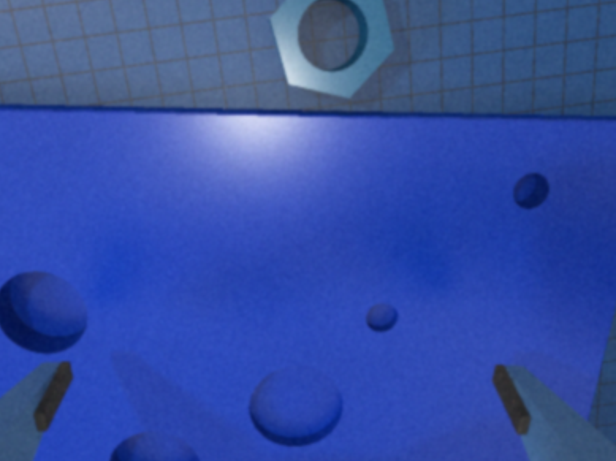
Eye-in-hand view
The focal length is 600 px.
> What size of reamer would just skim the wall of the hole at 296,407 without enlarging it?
around 2.8 cm
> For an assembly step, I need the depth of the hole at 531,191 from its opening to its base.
around 0.8 cm
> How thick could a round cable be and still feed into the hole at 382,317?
around 0.9 cm
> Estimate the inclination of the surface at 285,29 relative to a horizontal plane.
around 0 deg
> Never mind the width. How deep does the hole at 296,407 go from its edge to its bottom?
around 0.5 cm
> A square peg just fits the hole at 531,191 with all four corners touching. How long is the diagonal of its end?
around 1.0 cm
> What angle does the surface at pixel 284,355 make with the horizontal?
around 0 deg
